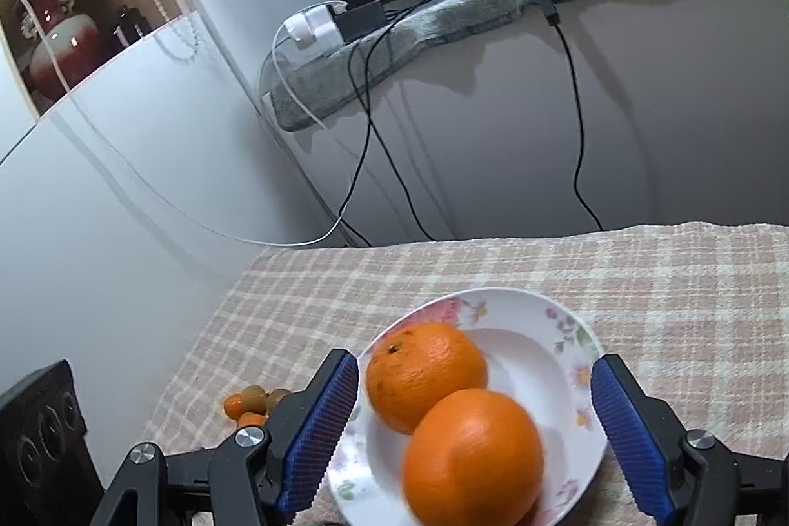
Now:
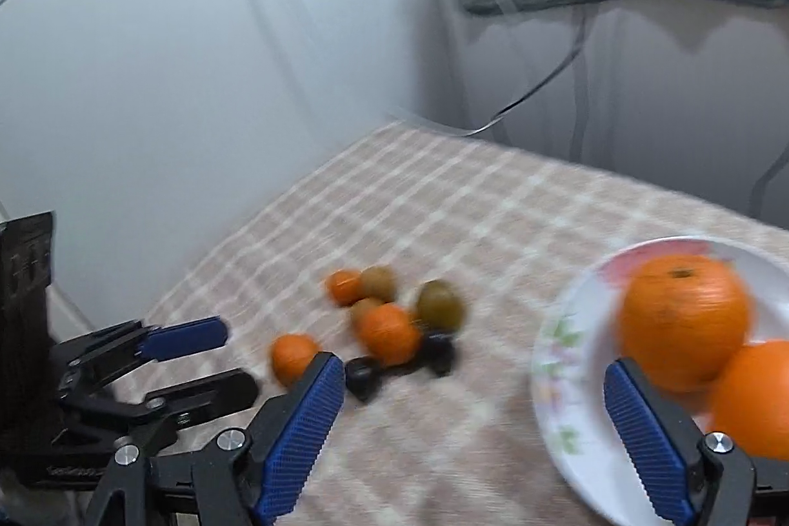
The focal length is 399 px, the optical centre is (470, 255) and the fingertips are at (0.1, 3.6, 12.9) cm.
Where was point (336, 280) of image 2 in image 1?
[227, 403]
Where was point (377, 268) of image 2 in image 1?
[250, 387]
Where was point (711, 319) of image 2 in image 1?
[409, 384]
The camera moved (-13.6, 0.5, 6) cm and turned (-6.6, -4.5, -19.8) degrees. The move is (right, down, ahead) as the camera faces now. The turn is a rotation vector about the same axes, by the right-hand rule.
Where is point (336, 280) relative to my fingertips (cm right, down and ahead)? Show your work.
Match in image 1: (227, 403)
Lens distortion: too large to triangulate
Depth: about 27.6 cm
Right of the camera: about -9.7 cm
Down from the camera: about 1.8 cm
From the fingertips = (right, down, depth) - fingertips = (-9.7, 1.8, 27.6) - (0.1, 3.6, 12.9) = (-9.8, -1.8, 14.7) cm
Between the fingers? no
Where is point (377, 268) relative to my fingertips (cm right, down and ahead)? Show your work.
Match in image 1: (250, 387)
Lens distortion: too large to triangulate
Depth: about 27.4 cm
Right of the camera = (x - centre x) * depth / focal length = (377 - 470) * 27.4 / 399 = -6.4 cm
Down from the camera = (y - centre y) * depth / focal length = (268 - 255) * 27.4 / 399 = 0.9 cm
From the fingertips = (right, down, depth) - fingertips = (-6.4, 0.9, 27.4) - (0.1, 3.6, 12.9) = (-6.5, -2.7, 14.5) cm
Between the fingers? no
